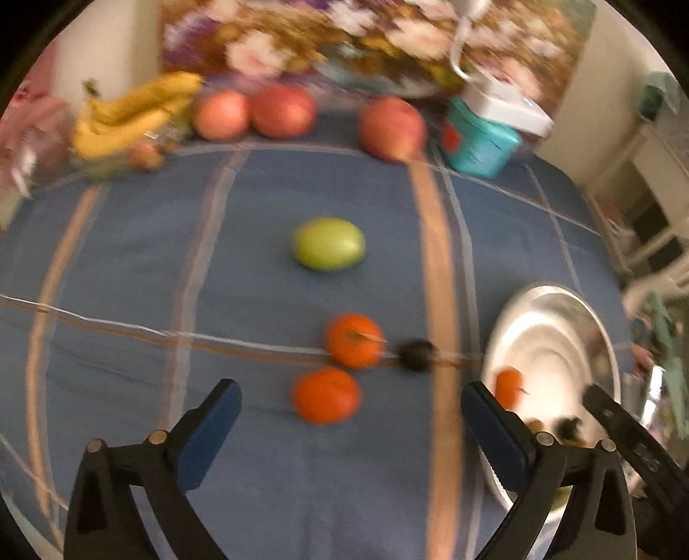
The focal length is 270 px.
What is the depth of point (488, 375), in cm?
16.4
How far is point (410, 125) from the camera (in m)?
0.227
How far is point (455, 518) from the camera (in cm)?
14.7
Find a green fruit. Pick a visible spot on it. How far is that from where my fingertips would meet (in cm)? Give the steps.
Where the fingertips would meet: at (347, 371), depth ≈ 13.1 cm
Green fruit: at (326, 244), depth ≈ 18.4 cm
Forward = object depth - fingertip depth = 18.4 - 13.1 = 5.3 cm
Right of the fingertips ≈ -1.5 cm
Down from the fingertips ≈ -7.6 cm
Straight-line distance = √(forward² + right² + down²) = √(5.3² + (-1.5)² + (-7.6)²) = 9.4 cm
